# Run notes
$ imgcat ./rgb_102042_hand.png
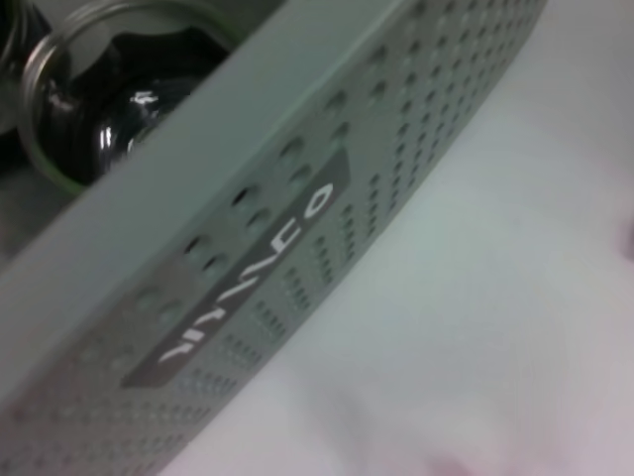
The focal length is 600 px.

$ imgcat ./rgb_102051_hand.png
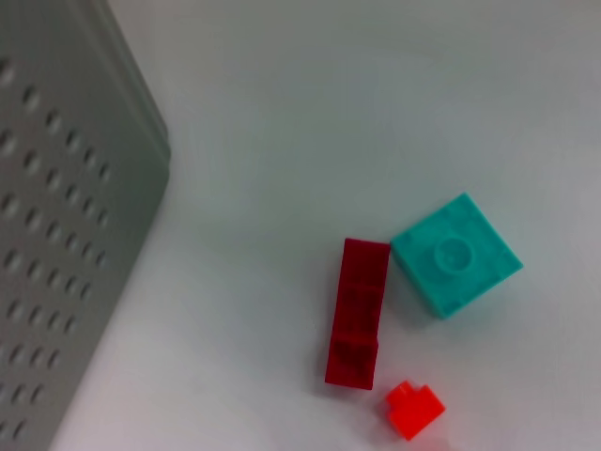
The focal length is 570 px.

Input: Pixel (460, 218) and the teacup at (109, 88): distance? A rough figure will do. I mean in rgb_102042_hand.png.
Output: Around 5 in, point to point.
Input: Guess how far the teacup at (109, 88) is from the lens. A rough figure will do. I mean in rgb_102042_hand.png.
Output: The depth is 8 in.
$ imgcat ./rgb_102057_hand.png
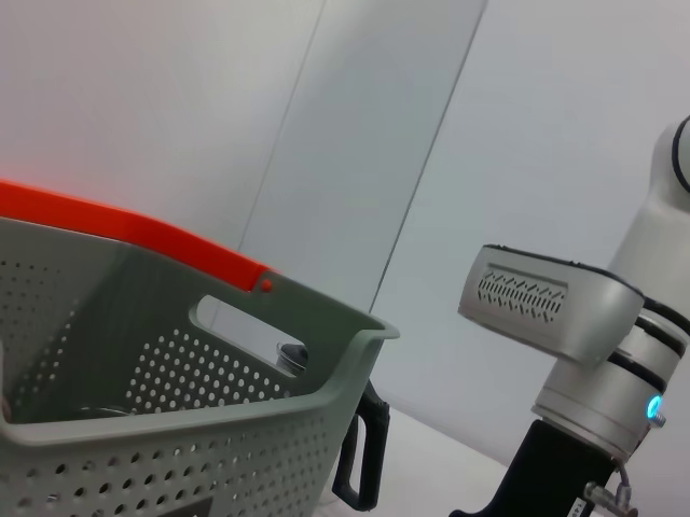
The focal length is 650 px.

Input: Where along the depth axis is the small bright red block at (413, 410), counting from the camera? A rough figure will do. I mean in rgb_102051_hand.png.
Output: Somewhere near 7 in.
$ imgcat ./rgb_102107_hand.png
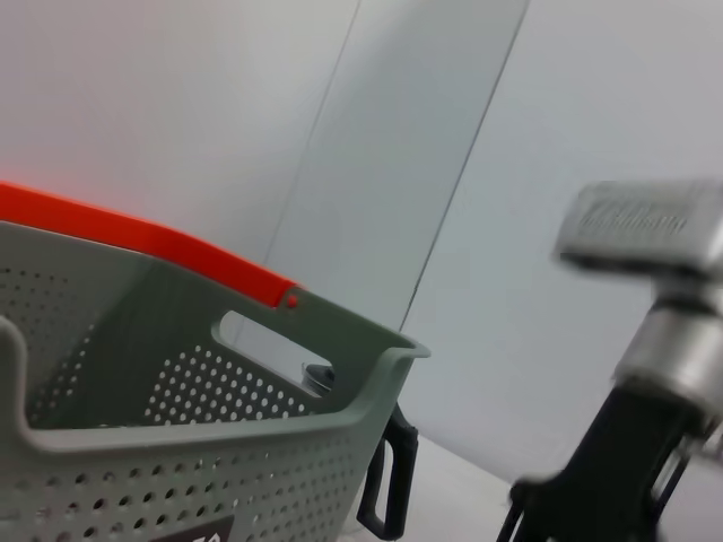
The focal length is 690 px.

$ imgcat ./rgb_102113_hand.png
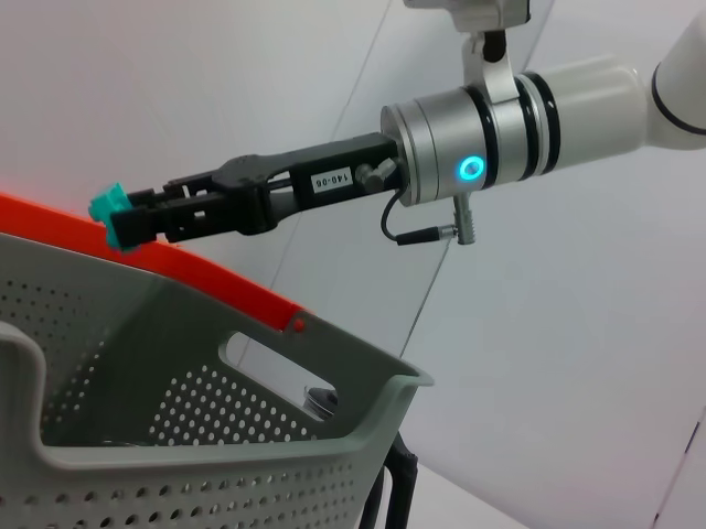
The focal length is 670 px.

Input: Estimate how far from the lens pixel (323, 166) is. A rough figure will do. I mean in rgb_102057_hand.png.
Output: Approximately 29 in.
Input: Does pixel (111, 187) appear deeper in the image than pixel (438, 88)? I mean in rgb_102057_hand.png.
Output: no
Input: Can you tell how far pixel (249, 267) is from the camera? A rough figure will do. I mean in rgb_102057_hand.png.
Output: Its depth is about 19 in.
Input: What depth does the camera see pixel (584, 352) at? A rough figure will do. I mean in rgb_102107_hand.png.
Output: 35 in or so.
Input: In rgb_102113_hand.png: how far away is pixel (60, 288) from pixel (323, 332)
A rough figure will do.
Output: About 7 in.
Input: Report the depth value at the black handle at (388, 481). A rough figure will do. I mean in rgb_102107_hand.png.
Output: It's 24 in away.
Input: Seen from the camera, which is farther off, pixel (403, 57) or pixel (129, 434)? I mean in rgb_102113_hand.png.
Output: It's pixel (403, 57).
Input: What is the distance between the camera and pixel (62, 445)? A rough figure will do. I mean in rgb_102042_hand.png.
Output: It's roughly 4 in from the lens.
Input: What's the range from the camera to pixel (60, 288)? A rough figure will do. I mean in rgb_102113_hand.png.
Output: Estimated at 18 in.
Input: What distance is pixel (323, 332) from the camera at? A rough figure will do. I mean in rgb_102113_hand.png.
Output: About 18 in.
